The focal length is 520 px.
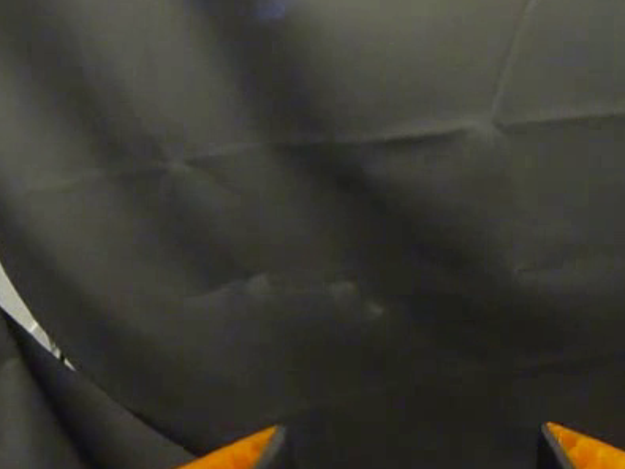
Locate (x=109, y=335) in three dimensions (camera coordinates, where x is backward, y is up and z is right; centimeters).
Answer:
(-62.8, -14.6, -26.8)

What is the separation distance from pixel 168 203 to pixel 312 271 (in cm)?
18.8

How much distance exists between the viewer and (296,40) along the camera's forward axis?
1.566 ft

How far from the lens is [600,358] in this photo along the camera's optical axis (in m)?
0.627

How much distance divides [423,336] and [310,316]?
0.147 meters

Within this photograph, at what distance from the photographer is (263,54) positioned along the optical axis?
19.19 inches

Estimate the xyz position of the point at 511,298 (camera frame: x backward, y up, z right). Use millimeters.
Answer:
(-602, -93, 243)

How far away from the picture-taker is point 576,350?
2.054 feet

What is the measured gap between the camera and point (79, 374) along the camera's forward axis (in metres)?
0.635

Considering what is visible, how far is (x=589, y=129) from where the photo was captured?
0.490 m

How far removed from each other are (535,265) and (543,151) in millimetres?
163

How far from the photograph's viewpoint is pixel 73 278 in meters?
0.581

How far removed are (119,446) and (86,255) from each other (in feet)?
1.081

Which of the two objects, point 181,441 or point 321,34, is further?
point 181,441

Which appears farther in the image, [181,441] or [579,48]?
[181,441]

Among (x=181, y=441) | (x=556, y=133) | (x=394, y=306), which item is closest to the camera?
(x=556, y=133)

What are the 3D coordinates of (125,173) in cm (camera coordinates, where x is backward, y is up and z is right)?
(-53.5, 7.3, -20.5)

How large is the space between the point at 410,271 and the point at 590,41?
362mm

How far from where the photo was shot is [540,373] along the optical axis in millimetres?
650

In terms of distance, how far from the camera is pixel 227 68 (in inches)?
19.50

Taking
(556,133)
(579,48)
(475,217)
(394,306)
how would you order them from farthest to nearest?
(394,306)
(475,217)
(556,133)
(579,48)

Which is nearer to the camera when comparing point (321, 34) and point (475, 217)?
point (321, 34)

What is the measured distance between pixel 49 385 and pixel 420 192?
1.774 feet
